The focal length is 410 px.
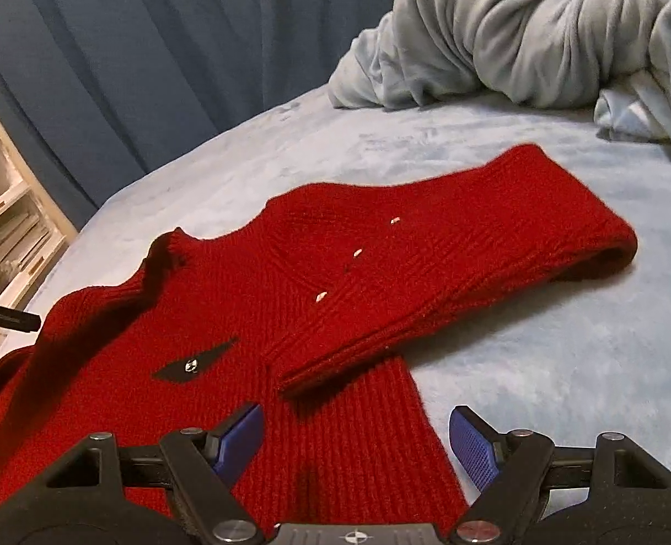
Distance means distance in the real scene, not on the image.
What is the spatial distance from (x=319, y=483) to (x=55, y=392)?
0.326 meters

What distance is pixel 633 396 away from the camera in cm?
14.8

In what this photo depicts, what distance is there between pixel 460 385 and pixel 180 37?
128.0 centimetres

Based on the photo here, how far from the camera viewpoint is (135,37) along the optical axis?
99.4cm

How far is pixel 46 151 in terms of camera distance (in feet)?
3.611

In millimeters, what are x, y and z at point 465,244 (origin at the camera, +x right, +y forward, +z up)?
(73, 227, 17)

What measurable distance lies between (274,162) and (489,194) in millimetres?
502

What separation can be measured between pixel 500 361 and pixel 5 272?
1308 millimetres

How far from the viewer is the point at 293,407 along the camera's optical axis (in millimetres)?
230

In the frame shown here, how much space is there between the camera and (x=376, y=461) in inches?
7.00

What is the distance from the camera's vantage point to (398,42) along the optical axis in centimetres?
55.9

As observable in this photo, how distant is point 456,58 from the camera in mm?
532

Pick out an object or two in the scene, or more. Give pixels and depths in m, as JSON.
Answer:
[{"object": "red knitted sweater", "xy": [251, 303], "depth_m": 0.325}, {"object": "rumpled pale blue blanket", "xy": [554, 28], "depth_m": 0.325}, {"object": "bed", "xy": [637, 386], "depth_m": 0.151}]

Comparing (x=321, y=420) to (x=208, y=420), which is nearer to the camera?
(x=321, y=420)

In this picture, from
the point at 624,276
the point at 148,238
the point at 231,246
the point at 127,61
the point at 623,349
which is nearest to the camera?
the point at 623,349

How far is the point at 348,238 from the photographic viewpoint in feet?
1.069

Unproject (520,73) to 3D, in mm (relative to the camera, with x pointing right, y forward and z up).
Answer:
(216, 420, 246)

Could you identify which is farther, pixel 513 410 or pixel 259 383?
pixel 259 383
